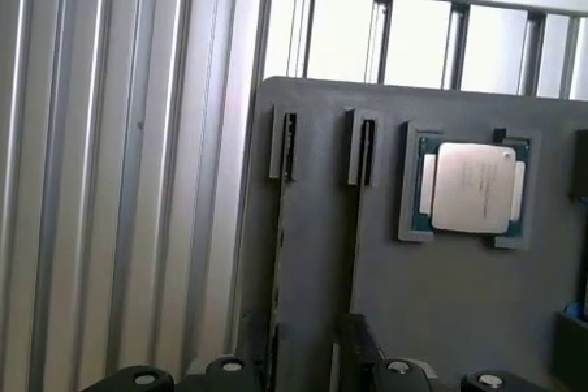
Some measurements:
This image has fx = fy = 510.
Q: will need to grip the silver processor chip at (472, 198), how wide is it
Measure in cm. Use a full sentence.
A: The width across the silver processor chip at (472, 198) works out to 4.0 centimeters.
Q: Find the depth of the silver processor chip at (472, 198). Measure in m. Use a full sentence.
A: The silver processor chip at (472, 198) is at a depth of 0.243 meters.
